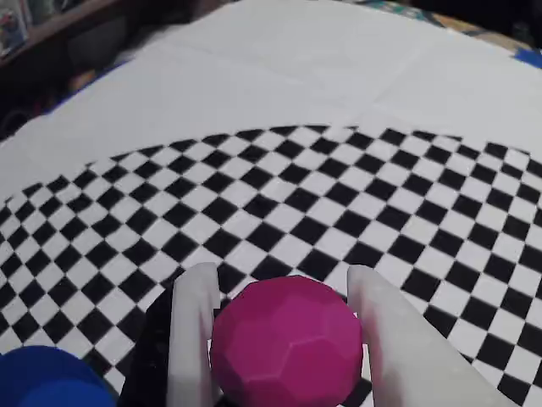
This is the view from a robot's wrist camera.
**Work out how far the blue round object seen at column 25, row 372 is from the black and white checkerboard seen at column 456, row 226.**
29.5 centimetres

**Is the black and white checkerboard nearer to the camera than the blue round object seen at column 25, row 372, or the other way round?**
The blue round object

